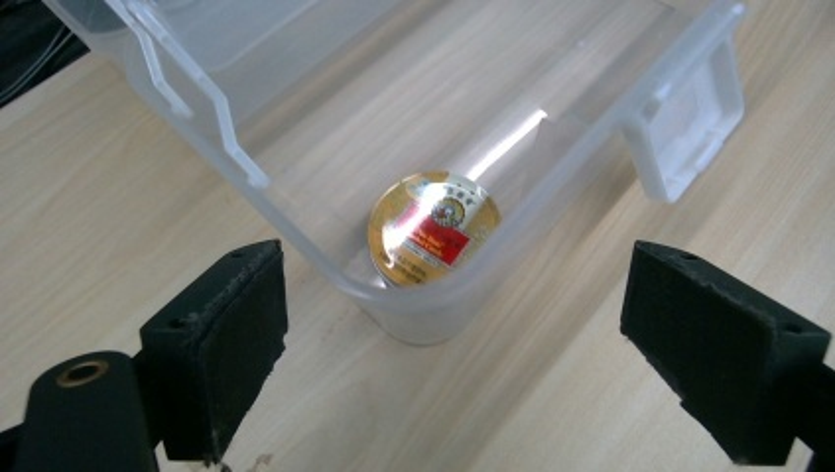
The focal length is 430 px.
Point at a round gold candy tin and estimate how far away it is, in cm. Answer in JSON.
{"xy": [436, 219], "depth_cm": 22.4}
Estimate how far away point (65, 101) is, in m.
0.319
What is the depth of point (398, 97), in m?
0.294
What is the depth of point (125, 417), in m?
0.052
